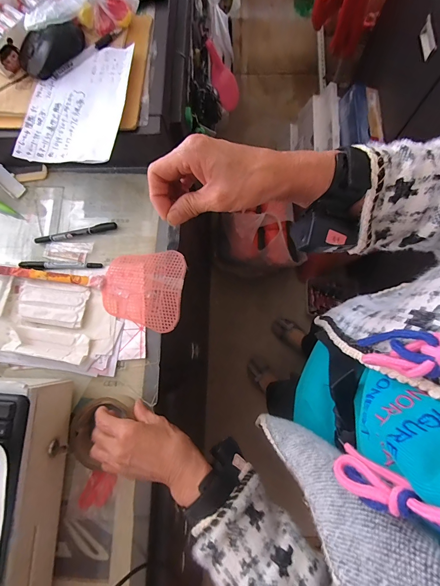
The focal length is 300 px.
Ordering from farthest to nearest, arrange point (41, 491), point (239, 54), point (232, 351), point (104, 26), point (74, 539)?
point (239, 54) > point (232, 351) > point (104, 26) > point (74, 539) > point (41, 491)

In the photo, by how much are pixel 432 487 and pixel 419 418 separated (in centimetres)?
5.5

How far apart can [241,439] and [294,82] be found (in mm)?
1662

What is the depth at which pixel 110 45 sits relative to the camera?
47.4 centimetres

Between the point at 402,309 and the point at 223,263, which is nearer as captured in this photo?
the point at 402,309

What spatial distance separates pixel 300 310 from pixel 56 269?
98.6cm

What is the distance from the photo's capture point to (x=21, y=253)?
0.50 meters

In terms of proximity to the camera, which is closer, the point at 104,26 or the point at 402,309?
the point at 402,309

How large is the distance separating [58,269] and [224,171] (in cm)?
37.1

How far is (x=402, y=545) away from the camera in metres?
0.17

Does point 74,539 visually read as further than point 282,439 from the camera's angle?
Yes

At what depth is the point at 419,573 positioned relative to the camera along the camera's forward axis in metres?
0.15

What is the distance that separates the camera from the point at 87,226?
510mm

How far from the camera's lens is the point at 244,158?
243 millimetres

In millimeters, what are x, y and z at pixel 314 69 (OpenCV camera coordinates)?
(481, -1139, 1519)

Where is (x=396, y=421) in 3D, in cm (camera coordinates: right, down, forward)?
(12.0, 8.8, 20.4)

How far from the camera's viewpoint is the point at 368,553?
182 millimetres

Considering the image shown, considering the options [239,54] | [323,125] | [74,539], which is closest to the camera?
[74,539]

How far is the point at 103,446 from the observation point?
0.35 meters

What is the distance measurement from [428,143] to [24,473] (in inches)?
21.64

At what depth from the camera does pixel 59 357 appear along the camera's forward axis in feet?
1.46

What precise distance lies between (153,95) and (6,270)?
14.14 inches

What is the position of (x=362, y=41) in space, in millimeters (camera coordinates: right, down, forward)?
(514, -910, 1080)
